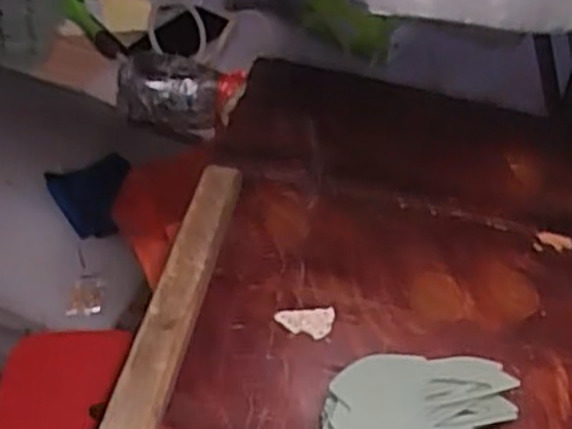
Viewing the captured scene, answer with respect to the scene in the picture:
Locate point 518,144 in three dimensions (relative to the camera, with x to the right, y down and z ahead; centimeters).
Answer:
(22.9, -6.9, 81.6)

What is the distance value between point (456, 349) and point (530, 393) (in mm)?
59

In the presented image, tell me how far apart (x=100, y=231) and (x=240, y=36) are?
1.563 ft

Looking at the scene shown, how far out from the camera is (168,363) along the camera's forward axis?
0.55 m

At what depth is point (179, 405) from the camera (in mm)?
554

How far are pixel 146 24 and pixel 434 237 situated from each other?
25.27 inches

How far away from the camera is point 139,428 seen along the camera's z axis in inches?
20.16

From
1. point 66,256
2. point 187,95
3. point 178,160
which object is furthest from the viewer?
point 66,256

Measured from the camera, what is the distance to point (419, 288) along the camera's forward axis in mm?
654

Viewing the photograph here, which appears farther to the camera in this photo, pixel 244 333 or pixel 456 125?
pixel 456 125

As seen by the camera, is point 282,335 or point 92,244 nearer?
point 282,335

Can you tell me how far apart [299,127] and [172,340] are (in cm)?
30.3

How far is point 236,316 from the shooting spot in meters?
0.61

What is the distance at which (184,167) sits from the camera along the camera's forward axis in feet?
3.40

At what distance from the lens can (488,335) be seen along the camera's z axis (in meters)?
0.63

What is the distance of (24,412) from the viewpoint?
1046mm

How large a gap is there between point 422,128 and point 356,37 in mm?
465

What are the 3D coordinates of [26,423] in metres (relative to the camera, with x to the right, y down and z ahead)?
(-0.329, 0.264, 1.033)

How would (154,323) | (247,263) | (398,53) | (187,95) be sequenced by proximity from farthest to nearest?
(398,53) → (187,95) → (247,263) → (154,323)

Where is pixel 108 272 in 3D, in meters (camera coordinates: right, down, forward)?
(-0.301, 0.099, 1.388)

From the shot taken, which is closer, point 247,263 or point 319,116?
point 247,263

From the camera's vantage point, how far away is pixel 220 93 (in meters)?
0.85

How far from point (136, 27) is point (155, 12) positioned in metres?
0.07
